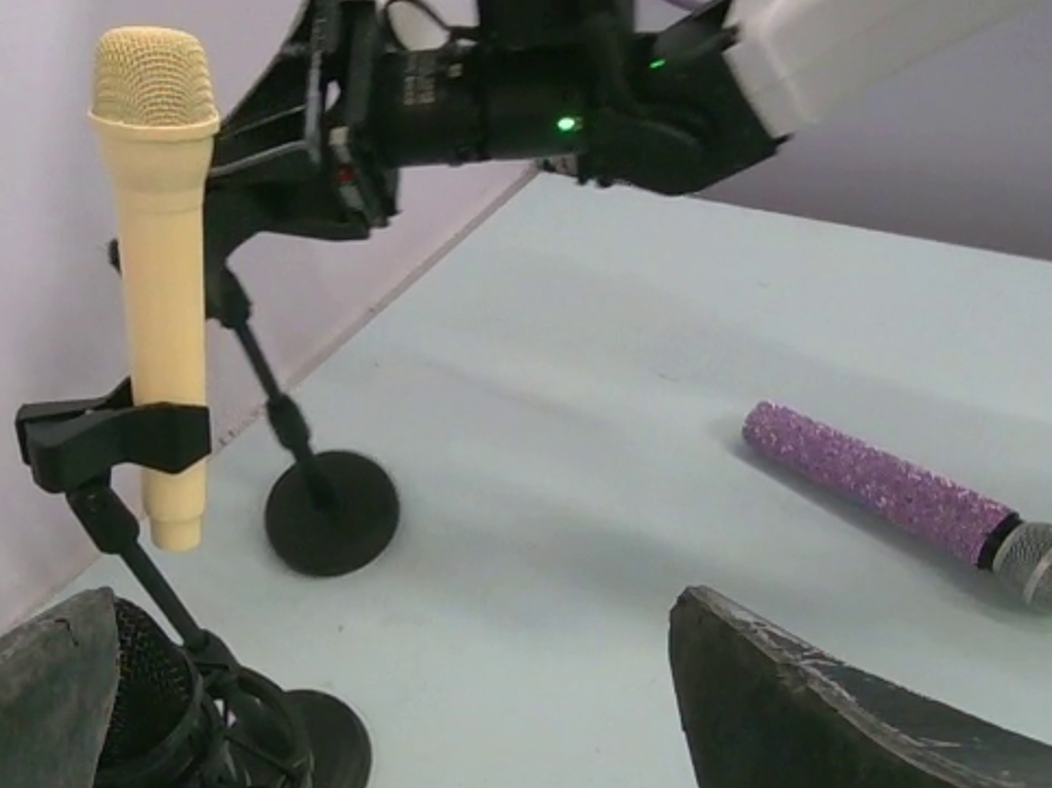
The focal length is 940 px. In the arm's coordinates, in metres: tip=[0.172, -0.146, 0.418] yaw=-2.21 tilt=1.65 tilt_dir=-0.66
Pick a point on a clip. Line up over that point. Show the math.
Clip: pixel (112, 433)
Going straight down, the gripper lands: below the image
Offset right in the image ~ -0.164 m
Offset up in the image ~ 0.216 m
Image right, in the arm's axes = (cos(yaw), sin(yaw)) = (cos(-2.21), sin(-2.21)) = (-0.597, -0.803)
Image up, in the arm's axes = (-sin(yaw), cos(yaw)) = (0.803, -0.597)
Move = offset right * image right + offset up * image up = -0.164 * (-0.597, -0.803) + 0.216 * (0.803, -0.597) = (0.271, 0.003) m
Goal = tip + move = (0.172, -0.146) + (0.271, 0.003) = (0.443, -0.143) m
Distance to move = sqrt(0.271**2 + 0.003**2) = 0.271 m
Already lined up (within 0.02 m)? 0.271 >= 0.02, so no
